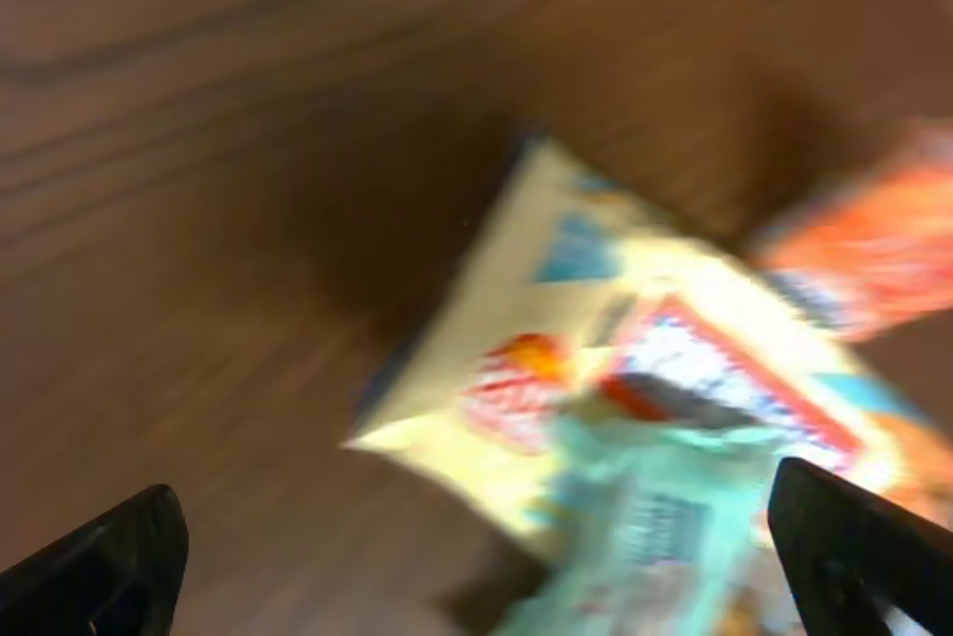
Report the distance the teal packet near (x=662, y=513) lies ahead of the fingertips along the gripper's heading. In inches, please. Approximately 3.1 inches.
How far must I translate sideways so my jaws align with the teal packet near (x=662, y=513)? In inches, please. 2.7 inches right.
